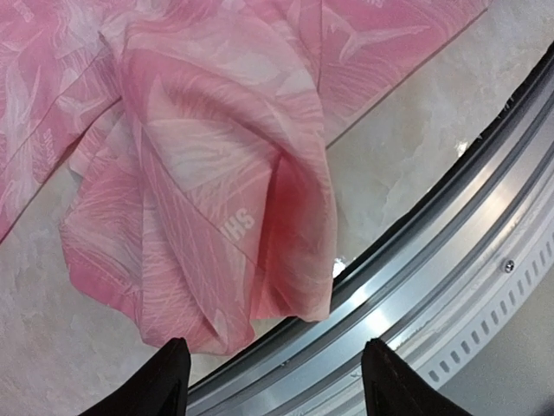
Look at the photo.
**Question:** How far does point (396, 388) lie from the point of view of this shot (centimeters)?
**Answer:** 6.4 cm.

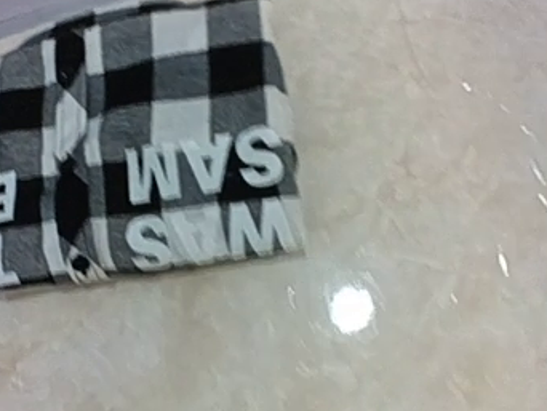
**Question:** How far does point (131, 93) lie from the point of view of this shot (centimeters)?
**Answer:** 35.6 cm.

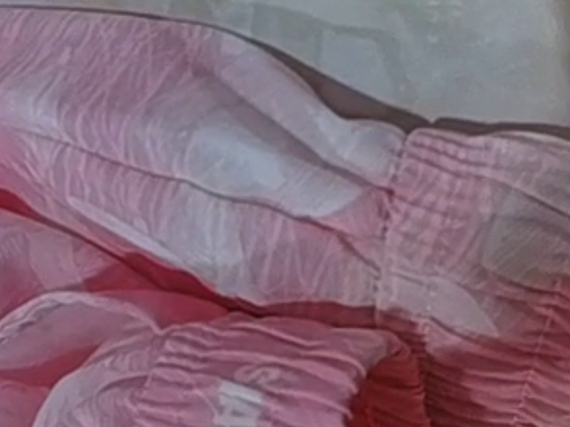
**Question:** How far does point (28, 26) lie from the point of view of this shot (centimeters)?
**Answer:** 12.8 cm.

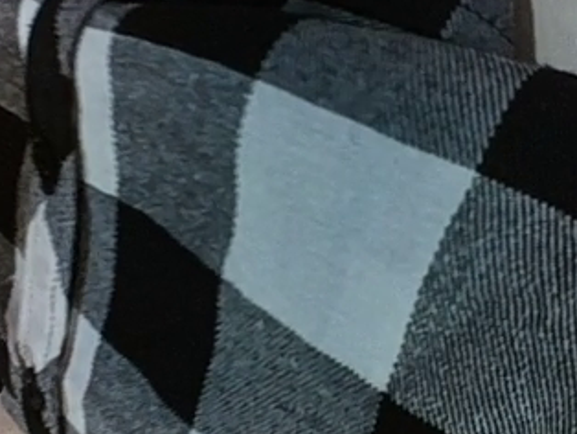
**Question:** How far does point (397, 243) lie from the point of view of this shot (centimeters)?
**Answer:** 9.2 cm.

